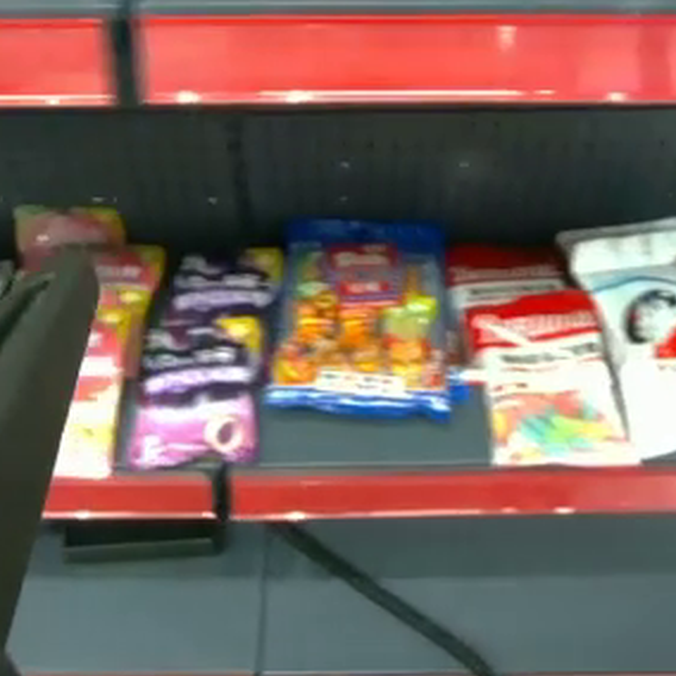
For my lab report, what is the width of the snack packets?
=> 15.2 cm.
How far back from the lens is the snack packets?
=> 72.8 cm.
